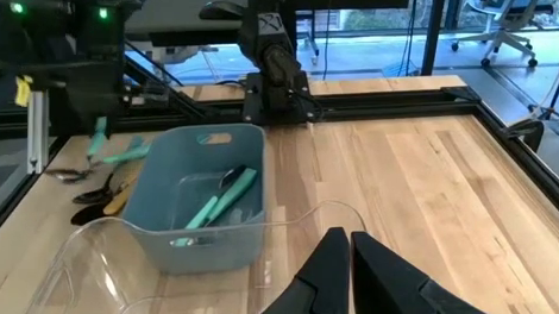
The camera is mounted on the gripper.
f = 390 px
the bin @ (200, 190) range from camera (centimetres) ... 55.0
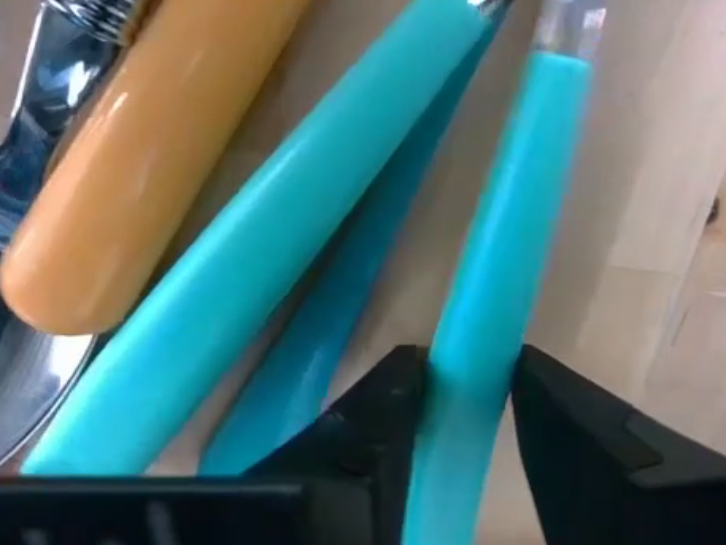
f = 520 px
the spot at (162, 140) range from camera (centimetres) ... 7.6
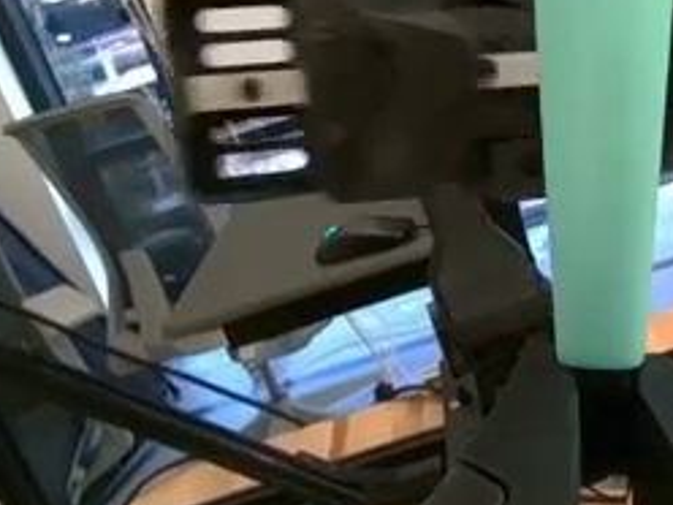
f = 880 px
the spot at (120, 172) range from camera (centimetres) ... 230.2
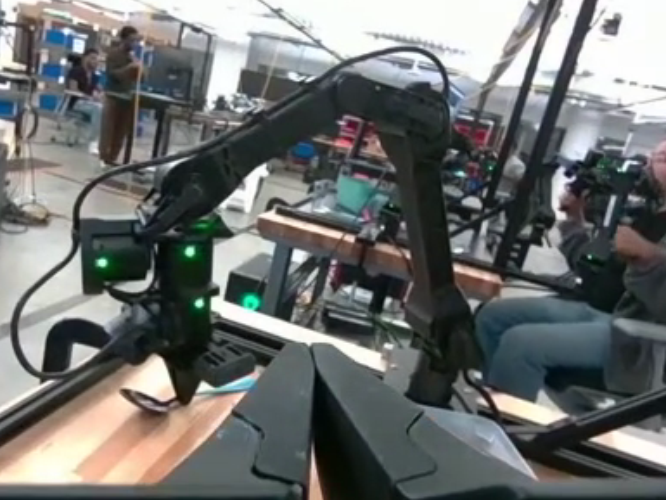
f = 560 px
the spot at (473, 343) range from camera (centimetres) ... 71.6
